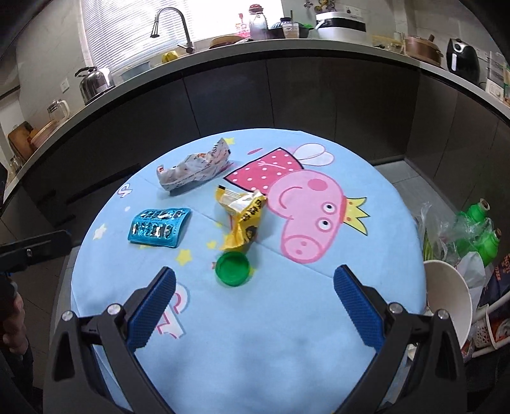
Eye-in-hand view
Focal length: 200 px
To make space for a caption beside the teal blister pack, away from the yellow wrapper, should the image be padded on the right or left edge?

left

Suppose the camera faces due south. Is the teal blister pack on the west or east side of the yellow wrapper?

east

